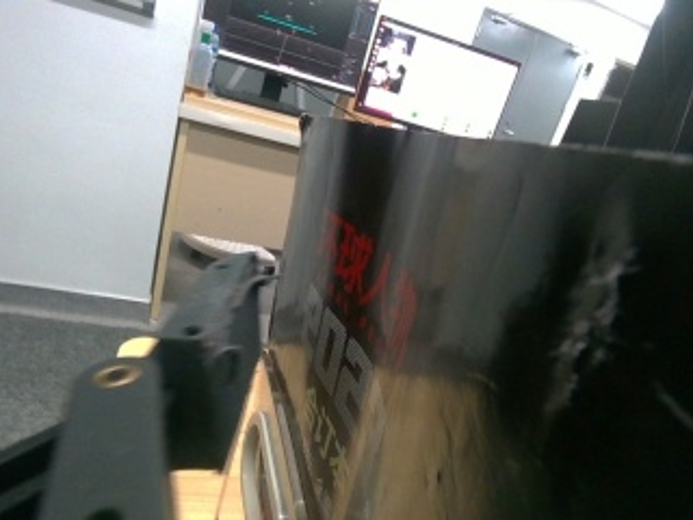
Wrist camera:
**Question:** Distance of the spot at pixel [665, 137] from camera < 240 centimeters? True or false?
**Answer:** true

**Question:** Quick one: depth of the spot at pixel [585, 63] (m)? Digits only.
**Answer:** 3.125

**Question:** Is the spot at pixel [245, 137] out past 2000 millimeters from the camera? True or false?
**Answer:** false

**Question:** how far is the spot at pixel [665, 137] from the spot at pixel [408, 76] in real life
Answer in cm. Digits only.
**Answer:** 87.7

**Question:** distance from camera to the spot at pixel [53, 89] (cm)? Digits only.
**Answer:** 121.4

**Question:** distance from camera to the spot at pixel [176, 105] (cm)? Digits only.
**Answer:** 130.9

